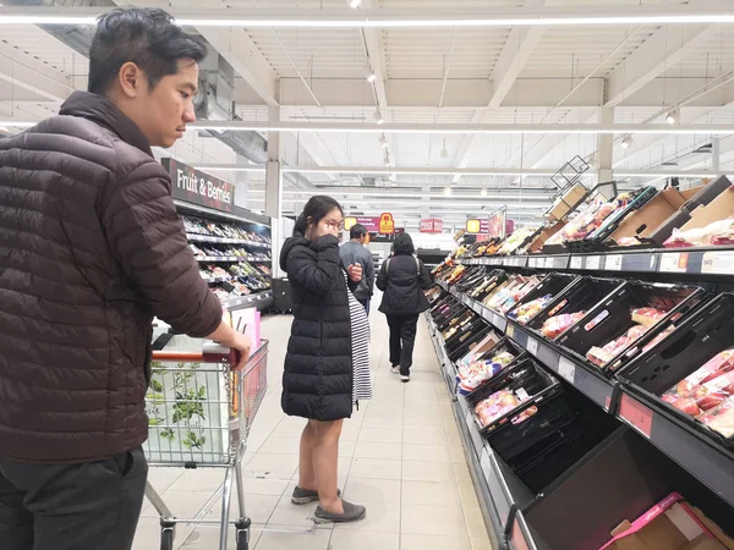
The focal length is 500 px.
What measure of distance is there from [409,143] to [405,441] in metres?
12.9

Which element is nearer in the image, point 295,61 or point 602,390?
point 602,390

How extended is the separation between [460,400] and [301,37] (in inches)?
293

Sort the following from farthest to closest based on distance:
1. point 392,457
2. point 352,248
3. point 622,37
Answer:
1. point 622,37
2. point 352,248
3. point 392,457

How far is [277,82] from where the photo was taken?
11070 millimetres

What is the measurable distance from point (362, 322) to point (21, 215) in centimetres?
201

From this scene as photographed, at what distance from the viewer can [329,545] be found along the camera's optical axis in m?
2.25

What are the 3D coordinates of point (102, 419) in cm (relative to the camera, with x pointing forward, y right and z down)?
(91, -48, 26)

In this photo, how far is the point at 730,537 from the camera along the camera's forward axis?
4.99 ft

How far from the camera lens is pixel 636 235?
7.01 feet

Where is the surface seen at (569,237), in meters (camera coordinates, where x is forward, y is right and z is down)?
(2.76, 1.11, -0.20)

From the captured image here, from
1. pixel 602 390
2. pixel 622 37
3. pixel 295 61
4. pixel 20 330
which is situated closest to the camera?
pixel 20 330

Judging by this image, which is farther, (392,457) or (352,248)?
(352,248)

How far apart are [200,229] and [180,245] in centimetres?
749

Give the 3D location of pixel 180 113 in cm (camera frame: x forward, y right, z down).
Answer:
(108, -40, -35)

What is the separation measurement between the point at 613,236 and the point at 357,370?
55.1 inches

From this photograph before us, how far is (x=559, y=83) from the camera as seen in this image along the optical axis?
1050cm

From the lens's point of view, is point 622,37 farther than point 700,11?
Yes

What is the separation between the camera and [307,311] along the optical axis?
93.8 inches

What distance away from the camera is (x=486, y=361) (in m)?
3.38

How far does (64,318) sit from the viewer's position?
877 mm

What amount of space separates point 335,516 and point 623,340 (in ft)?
5.05

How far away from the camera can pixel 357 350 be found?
8.68 feet
